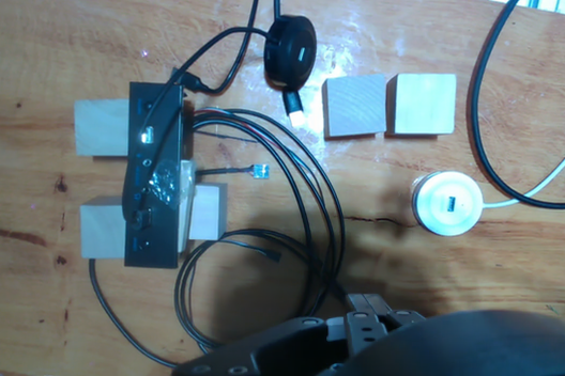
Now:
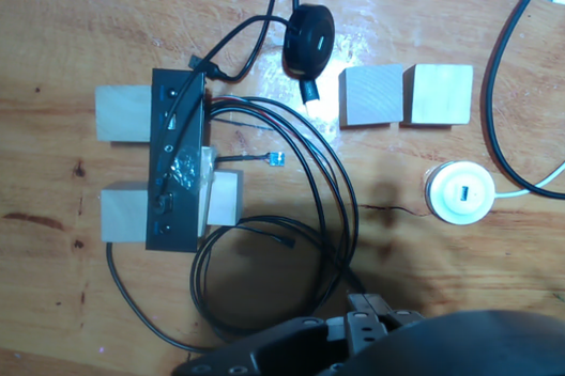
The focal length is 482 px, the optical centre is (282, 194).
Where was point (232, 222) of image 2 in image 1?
[216, 236]
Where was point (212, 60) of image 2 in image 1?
[192, 72]
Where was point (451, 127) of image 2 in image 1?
[436, 137]
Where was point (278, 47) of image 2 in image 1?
[260, 59]
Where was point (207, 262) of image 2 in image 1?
[191, 277]
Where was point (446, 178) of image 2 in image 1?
[433, 189]
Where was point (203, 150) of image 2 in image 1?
[183, 163]
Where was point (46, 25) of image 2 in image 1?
[27, 40]
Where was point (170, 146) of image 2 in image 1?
[149, 160]
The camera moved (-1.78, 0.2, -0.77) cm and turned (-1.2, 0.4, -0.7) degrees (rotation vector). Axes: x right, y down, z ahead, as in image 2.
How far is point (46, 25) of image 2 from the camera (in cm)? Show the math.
Same point in image 1: (27, 40)
Lens distortion: small
Without the rotation = (27, 40) rotated by (1.2, -0.4, 0.7) degrees = (23, 25)
Shift in x = 23 − 46 = -23 px
Pixels from centre = 23 − 282 = -259 px
Depth = (focal length × move right − pixels from centre × move ahead) / shift = (482 × (-1.78) − (-259) × (-0.77)) / (-23) = (-857.96 − 199.43) / (-23) = -1057.39 / (-23) = 46.0 cm
